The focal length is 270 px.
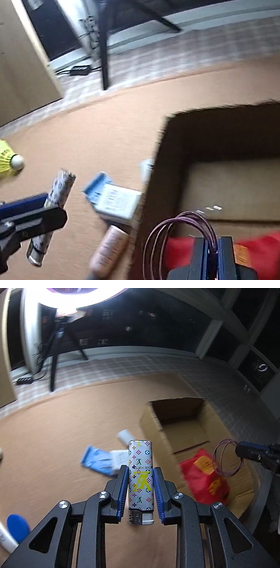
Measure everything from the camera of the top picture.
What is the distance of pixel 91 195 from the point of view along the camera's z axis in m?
0.328

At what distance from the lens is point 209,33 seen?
0.466 m

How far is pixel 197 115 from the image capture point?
251 millimetres

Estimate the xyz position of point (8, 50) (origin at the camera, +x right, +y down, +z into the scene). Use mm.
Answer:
(-276, -183, 474)

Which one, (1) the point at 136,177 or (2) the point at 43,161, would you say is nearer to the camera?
(1) the point at 136,177

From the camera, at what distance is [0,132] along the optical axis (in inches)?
23.54

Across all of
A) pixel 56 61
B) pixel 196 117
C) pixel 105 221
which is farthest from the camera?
pixel 56 61

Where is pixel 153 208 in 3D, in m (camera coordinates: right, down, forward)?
(0.010, 0.055, 0.214)

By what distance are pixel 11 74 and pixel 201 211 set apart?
18.85 inches

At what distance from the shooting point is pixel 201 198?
257 millimetres

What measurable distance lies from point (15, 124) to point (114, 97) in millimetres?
282

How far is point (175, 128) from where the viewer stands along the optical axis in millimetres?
258

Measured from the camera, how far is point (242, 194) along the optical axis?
0.239 meters

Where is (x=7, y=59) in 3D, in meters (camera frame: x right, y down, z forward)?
(-0.282, -0.169, 0.487)

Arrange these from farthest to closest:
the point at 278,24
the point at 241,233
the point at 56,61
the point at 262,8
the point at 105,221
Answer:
the point at 56,61, the point at 262,8, the point at 278,24, the point at 105,221, the point at 241,233

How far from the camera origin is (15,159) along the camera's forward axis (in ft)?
1.433

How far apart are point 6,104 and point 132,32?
1.061ft

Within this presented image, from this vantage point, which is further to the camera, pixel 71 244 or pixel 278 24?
pixel 278 24

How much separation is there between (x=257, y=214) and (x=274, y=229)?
2.2 centimetres

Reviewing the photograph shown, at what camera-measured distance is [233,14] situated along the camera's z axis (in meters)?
0.478

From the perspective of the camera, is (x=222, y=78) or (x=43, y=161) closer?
(x=222, y=78)

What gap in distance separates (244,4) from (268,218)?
445 millimetres

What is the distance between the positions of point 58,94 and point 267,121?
0.424 metres
